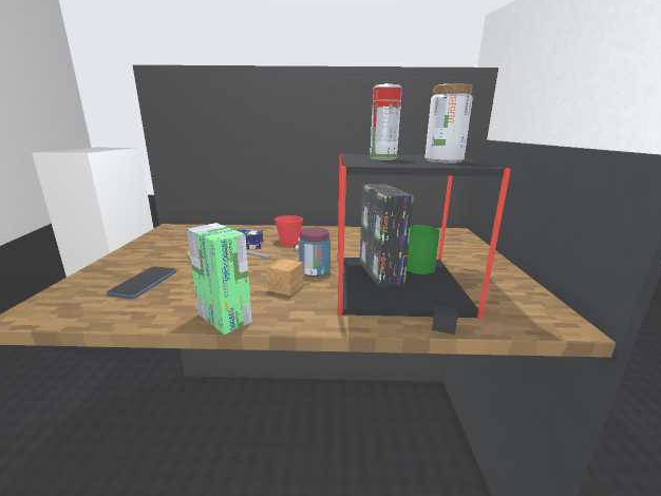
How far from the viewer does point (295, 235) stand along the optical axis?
991 mm

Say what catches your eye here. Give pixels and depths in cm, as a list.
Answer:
- block (285, 277): 69.5 cm
- box (385, 233): 67.9 cm
- can (385, 121): 62.9 cm

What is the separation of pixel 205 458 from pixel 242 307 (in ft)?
2.631

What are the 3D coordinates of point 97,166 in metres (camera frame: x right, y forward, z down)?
(-1.062, 1.533, -0.373)

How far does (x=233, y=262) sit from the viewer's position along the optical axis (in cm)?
54.9

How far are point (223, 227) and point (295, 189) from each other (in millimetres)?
605

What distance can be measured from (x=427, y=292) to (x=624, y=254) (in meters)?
0.325

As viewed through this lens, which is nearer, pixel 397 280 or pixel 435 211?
pixel 397 280

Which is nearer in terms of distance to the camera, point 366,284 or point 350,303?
point 350,303

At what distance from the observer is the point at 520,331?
591 mm

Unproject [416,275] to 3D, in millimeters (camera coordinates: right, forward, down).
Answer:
(198, 779, 65)

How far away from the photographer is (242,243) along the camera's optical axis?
1.810ft

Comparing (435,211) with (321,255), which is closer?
(321,255)

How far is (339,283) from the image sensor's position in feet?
2.001

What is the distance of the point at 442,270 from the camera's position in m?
0.810

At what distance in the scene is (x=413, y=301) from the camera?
0.665 meters

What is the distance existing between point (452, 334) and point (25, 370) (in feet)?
5.926

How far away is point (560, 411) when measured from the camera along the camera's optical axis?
2.289 ft
